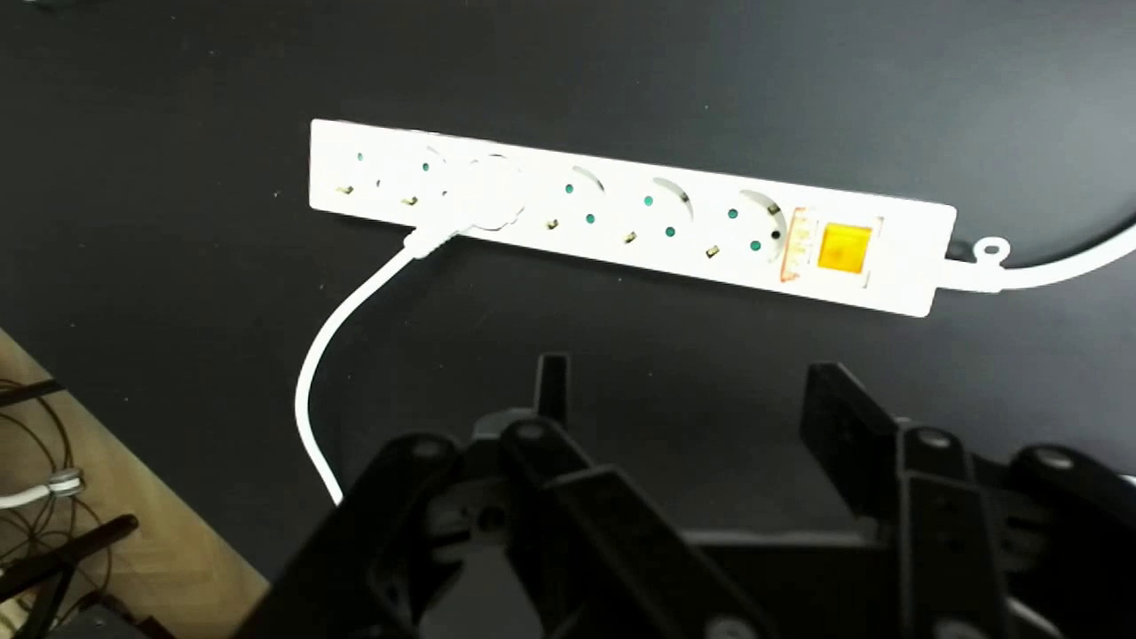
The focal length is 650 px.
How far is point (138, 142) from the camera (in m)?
0.44
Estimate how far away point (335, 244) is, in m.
0.41
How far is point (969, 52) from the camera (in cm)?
29.3
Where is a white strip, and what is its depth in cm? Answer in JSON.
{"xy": [901, 258], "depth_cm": 28.9}
